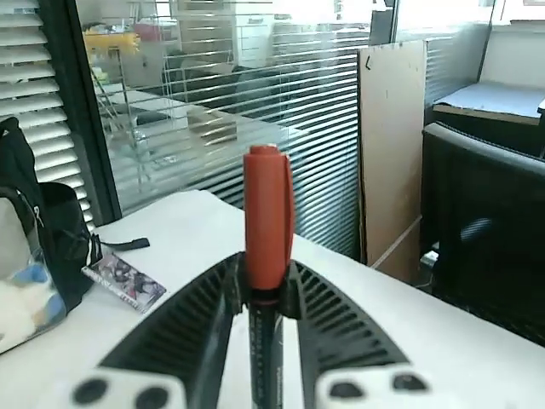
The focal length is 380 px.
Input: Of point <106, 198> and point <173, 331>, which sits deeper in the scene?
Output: Point <106, 198>.
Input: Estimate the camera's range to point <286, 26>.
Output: ~35.5 inches.
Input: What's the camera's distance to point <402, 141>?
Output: ~53.0 inches.
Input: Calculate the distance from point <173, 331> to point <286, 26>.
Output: ~36.3 inches.
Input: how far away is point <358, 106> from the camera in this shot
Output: ~42.7 inches.
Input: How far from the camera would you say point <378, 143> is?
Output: ~47.4 inches.
